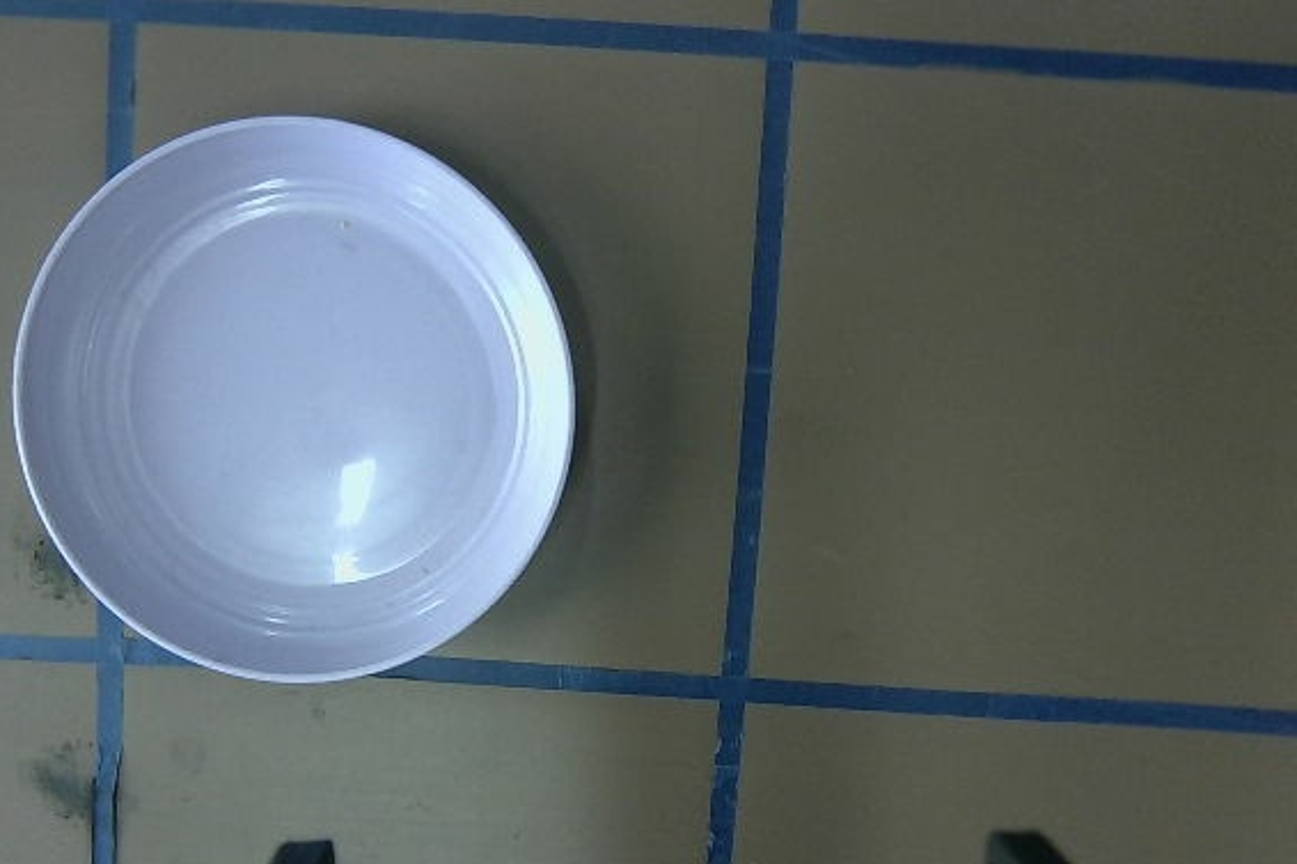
Input: Could you tell me whether the plate near x=296, y=386 would fit into a gap 9 cm wide?
Output: No.
Input: I want to know how far the plate near x=296, y=386 is from the camera. Tell me briefly.
Output: About 40.0 cm.
